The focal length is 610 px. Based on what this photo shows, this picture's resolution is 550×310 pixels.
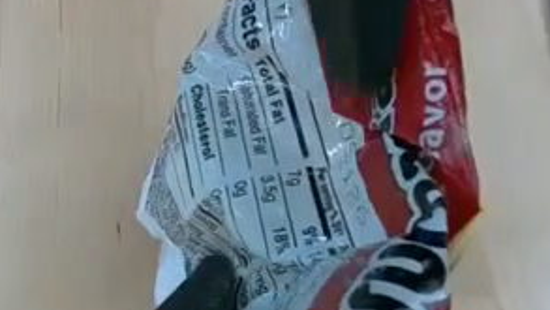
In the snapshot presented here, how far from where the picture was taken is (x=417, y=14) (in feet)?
0.296

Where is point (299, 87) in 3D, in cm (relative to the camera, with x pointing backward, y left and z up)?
(-9.9, -0.4, 1.1)

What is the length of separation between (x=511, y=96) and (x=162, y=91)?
12.2cm

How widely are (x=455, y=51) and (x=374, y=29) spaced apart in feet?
0.051

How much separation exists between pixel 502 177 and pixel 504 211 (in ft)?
0.040

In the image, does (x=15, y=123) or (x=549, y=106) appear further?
(x=549, y=106)

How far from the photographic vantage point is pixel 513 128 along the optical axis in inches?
8.50

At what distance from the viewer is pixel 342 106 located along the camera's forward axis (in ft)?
0.303

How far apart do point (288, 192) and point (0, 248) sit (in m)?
0.096

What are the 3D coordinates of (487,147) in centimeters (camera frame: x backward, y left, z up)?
(-21.0, -6.9, 0.2)

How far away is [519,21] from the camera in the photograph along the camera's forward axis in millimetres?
241

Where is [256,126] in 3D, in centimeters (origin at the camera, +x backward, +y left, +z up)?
(-10.2, 0.3, 0.5)

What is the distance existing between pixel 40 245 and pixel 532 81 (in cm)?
17.7

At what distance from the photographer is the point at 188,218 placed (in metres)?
0.110

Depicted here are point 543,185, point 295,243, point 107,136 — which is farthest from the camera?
point 543,185

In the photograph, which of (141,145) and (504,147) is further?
(504,147)

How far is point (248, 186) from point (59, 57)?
111 millimetres

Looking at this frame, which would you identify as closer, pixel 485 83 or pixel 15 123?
pixel 15 123

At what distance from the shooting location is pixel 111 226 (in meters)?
0.164

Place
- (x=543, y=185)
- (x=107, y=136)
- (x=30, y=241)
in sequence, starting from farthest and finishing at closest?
1. (x=543, y=185)
2. (x=107, y=136)
3. (x=30, y=241)

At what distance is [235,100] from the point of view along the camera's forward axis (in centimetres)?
10.7

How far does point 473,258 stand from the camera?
7.42 inches

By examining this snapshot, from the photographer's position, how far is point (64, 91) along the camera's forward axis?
17.9 centimetres
